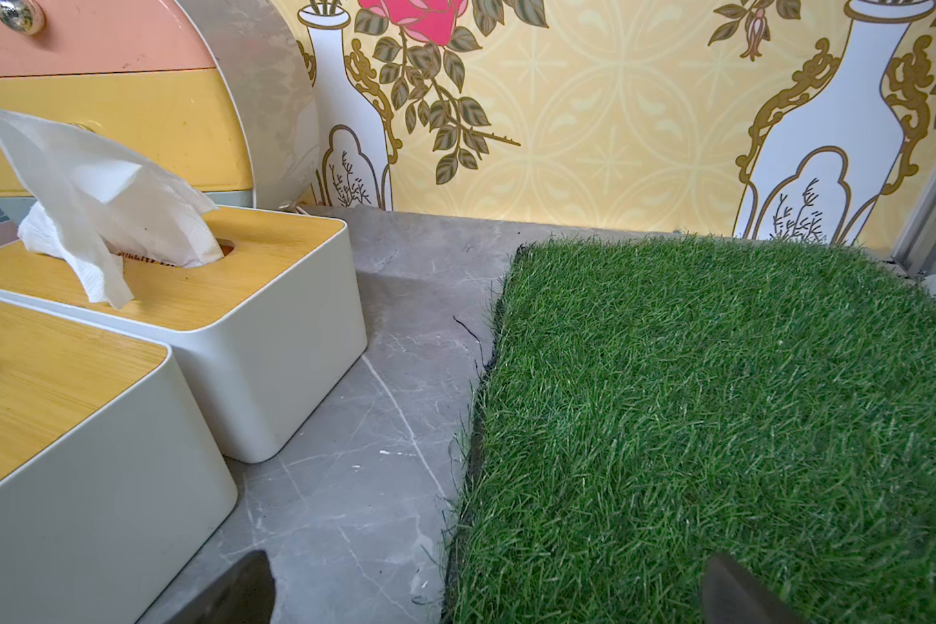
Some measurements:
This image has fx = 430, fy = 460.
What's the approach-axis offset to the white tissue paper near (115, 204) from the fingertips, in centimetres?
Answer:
About 15.3 centimetres.
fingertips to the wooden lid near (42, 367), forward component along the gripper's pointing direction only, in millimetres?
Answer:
Roughly 97 millimetres.
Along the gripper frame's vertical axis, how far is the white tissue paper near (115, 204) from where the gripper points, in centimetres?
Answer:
It's 4.2 centimetres up in the gripper's frame.
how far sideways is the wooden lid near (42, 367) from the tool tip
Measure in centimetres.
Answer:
19.2 centimetres left, more or less.
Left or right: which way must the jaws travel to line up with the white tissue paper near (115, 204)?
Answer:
Easy: left.
